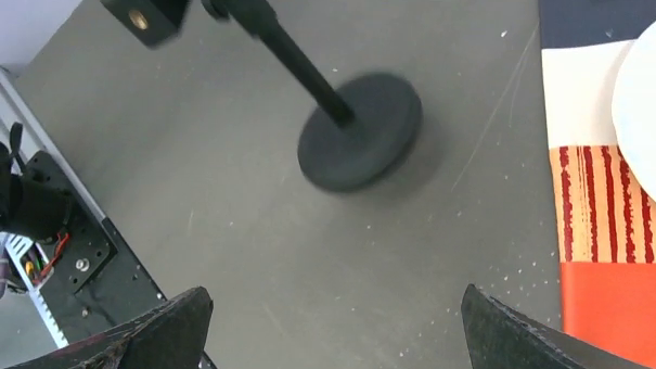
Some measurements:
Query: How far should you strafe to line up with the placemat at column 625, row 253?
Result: 20.6 cm right
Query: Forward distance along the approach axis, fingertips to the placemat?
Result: 10.8 cm
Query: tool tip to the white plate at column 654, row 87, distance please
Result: 29.6 cm
